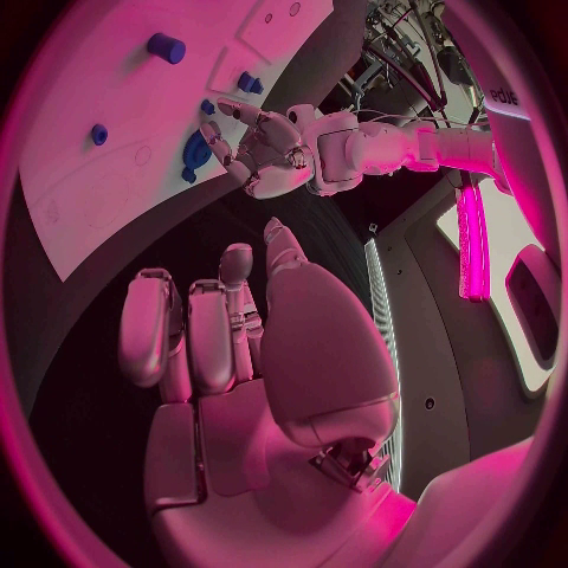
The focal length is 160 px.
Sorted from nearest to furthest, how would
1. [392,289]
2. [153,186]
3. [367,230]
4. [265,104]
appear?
[153,186]
[265,104]
[392,289]
[367,230]

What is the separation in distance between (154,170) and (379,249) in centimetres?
326.6

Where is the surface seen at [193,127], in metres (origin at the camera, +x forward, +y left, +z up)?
(0.171, 0.127, 0.183)

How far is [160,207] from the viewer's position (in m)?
0.230

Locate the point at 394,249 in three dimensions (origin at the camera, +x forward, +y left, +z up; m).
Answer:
(2.372, -2.041, 0.478)

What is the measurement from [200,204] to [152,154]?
9.02 inches

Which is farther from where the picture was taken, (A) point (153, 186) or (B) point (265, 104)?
(B) point (265, 104)

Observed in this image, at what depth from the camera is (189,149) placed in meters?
0.187

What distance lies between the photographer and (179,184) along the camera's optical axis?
0.231m

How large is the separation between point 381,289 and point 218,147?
2.688m

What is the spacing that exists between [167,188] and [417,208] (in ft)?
12.319

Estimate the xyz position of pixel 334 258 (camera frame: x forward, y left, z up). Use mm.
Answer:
(1684, -600, 213)

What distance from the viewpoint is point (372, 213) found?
2708 mm

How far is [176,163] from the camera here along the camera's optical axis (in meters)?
0.193

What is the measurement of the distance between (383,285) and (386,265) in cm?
34.5

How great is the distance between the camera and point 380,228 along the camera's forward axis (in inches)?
111.61

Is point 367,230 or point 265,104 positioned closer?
point 265,104

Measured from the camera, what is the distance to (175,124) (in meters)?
0.142

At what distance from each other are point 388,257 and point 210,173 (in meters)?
2.944

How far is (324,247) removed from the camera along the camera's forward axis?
1594 millimetres

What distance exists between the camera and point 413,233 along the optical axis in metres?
2.176

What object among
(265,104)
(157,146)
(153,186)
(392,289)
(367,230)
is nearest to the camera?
(157,146)
